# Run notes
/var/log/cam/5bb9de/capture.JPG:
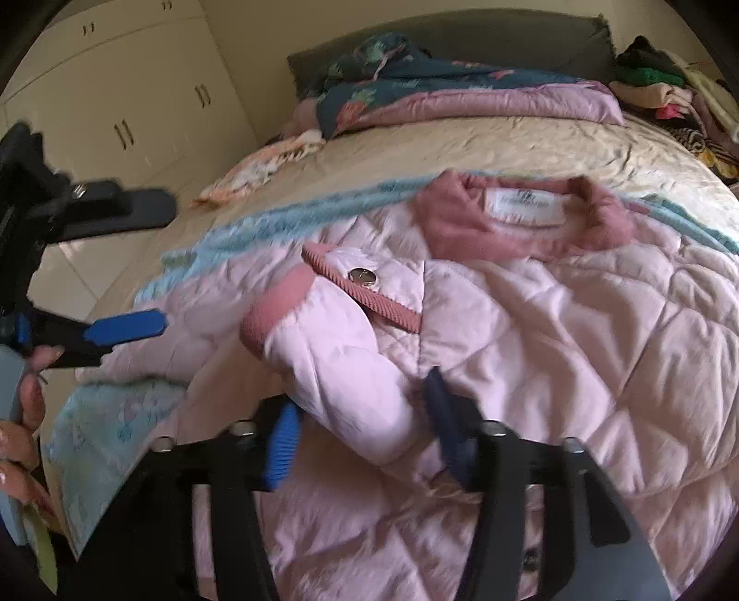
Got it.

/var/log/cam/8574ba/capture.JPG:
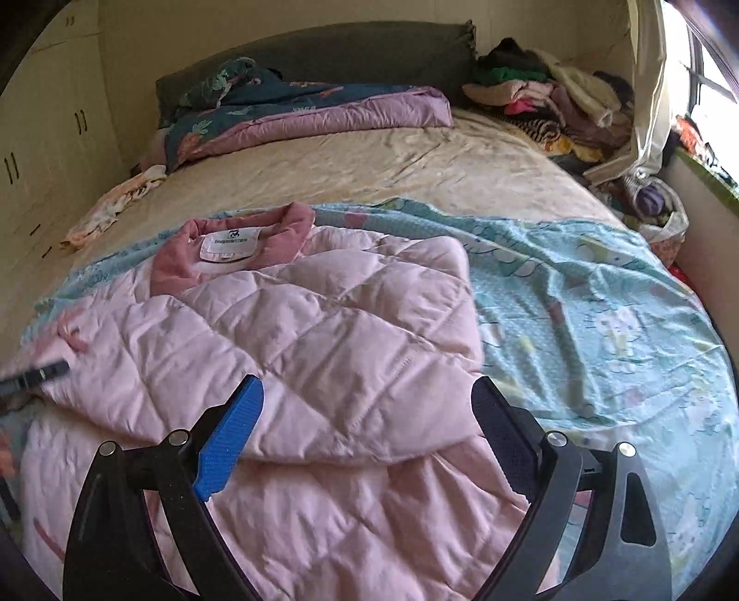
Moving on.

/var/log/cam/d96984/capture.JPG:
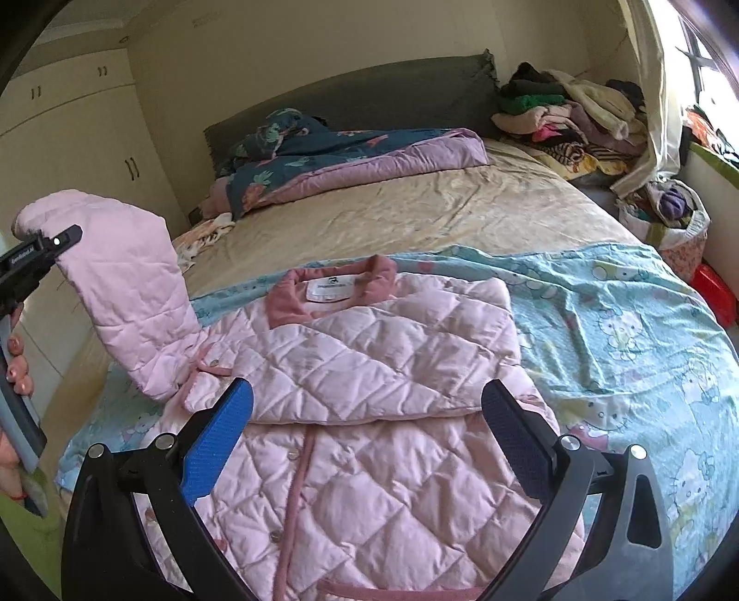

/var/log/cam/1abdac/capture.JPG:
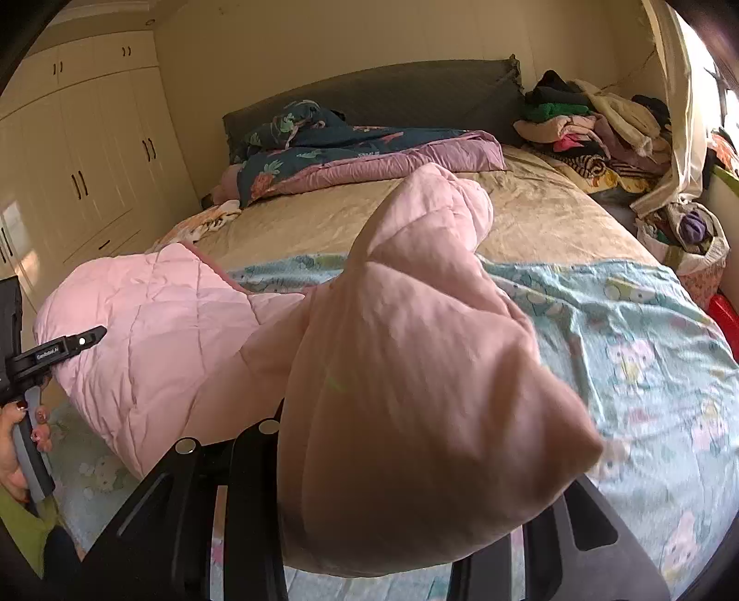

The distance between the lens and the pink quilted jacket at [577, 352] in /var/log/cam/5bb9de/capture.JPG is 10.7 cm.
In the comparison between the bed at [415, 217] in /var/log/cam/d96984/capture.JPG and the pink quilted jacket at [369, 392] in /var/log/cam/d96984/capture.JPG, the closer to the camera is the pink quilted jacket.
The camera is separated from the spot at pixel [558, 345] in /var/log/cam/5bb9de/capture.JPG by 11.1 cm.
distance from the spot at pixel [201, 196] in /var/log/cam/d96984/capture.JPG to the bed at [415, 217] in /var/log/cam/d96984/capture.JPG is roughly 235.8 cm
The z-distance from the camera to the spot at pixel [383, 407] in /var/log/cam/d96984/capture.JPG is 27.2 cm.
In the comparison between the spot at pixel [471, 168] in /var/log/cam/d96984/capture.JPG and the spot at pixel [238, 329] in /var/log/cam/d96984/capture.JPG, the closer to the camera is the spot at pixel [238, 329] in /var/log/cam/d96984/capture.JPG.
